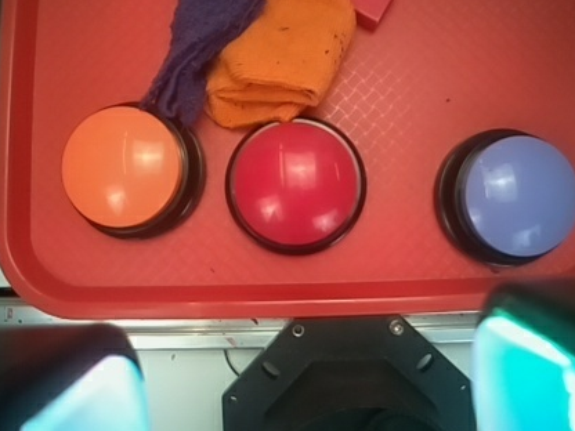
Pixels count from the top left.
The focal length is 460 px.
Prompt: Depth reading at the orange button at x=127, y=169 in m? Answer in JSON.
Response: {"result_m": 0.259}

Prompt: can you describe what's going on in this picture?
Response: a red tray holds three round domed buttons with black bases, coloured orange, red and blue. a purple cloth and an orange cloth are bunched up near the top, next to the edge of a red object. along the bottom there's a black mount and the blurry tips of a gripper.

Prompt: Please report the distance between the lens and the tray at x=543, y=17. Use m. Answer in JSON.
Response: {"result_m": 0.286}

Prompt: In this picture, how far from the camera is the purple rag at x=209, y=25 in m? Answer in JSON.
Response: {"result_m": 0.256}

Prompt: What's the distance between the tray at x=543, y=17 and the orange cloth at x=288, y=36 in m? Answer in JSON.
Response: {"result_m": 0.178}

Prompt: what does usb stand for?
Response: universal serial bus

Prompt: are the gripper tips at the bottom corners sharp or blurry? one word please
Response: blurry

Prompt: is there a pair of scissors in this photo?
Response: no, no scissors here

